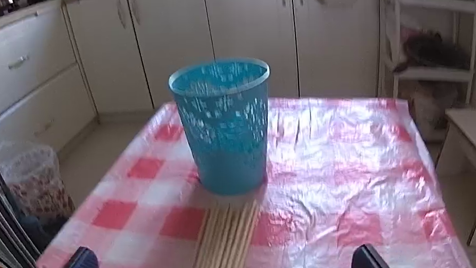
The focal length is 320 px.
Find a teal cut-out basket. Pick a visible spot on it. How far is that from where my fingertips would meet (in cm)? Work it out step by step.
Where the fingertips would meet: pixel (227, 249), depth ≈ 12.9 cm
Teal cut-out basket: pixel (220, 100), depth ≈ 34.9 cm
Ahead = object depth - fingertip depth = 34.9 - 12.9 = 22.0 cm
Right of the fingertips ≈ -0.6 cm
Down from the fingertips ≈ -10.6 cm
Straight-line distance = √(ahead² + right² + down²) = √(22.0² + (-0.6)² + (-10.6)²) = 24.4 cm
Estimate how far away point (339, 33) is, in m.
1.187
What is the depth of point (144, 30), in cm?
136.4
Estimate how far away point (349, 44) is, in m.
1.203
